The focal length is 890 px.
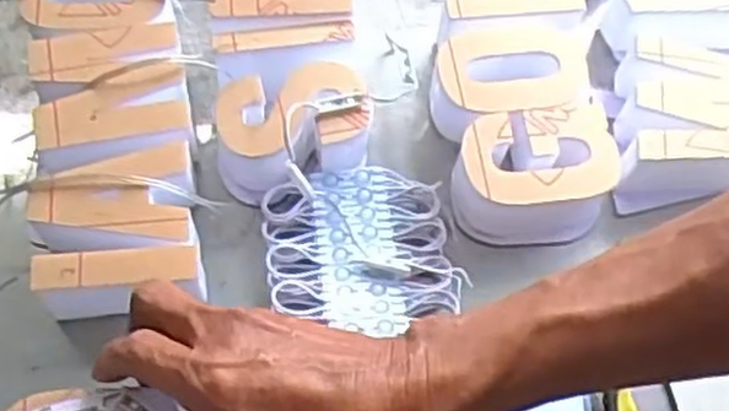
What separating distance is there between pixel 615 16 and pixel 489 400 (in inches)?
12.10

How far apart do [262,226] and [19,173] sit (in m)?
0.140

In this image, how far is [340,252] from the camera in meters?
0.487

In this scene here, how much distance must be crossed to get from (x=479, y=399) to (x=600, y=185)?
17.8 cm

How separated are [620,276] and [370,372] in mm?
107

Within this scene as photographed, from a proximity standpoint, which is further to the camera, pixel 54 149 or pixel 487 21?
pixel 487 21

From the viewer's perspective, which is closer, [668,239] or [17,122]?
[668,239]

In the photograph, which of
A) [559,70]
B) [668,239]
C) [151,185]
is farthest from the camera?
[559,70]

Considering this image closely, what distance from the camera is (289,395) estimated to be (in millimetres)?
350

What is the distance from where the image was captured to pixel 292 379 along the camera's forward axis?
0.353 m

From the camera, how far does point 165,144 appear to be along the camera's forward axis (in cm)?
47.4

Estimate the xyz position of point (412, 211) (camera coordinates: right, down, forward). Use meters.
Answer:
(0.027, 0.003, 0.502)

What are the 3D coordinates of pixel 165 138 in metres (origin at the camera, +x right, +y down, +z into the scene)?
(-0.107, -0.036, 0.475)

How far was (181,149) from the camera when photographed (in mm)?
478

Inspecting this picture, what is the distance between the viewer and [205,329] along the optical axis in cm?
36.9

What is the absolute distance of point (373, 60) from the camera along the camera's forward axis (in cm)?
56.6

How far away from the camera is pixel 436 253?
48.9 centimetres

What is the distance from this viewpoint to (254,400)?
348mm

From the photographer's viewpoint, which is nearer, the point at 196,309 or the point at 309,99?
the point at 196,309

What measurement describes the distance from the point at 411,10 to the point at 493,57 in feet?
0.293

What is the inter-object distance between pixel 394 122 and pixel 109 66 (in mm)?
168

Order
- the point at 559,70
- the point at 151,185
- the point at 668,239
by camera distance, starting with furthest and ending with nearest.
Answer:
the point at 559,70, the point at 151,185, the point at 668,239

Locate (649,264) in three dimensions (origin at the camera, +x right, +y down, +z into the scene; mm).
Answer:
(113, 23, 353)
